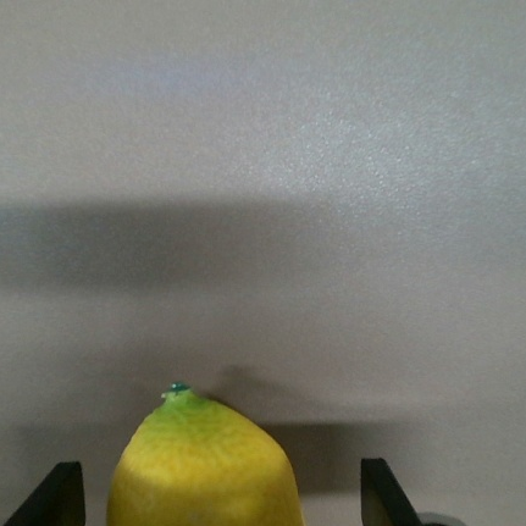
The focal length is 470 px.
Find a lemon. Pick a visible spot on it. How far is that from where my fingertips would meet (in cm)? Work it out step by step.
Where the fingertips would meet: at (222, 466), depth ~ 16.4 cm
Lemon: at (204, 503), depth ~ 12.4 cm
Ahead = object depth - fingertip depth = 12.4 - 16.4 = -4.0 cm
Right of the fingertips ~ -0.2 cm
Down from the fingertips ~ -0.5 cm
Straight-line distance = sqrt(ahead**2 + right**2 + down**2) = sqrt((-4.0)**2 + (-0.2)**2 + (-0.5)**2) = 4.0 cm
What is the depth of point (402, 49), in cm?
14.5
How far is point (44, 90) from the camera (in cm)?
14.8
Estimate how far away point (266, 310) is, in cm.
16.2
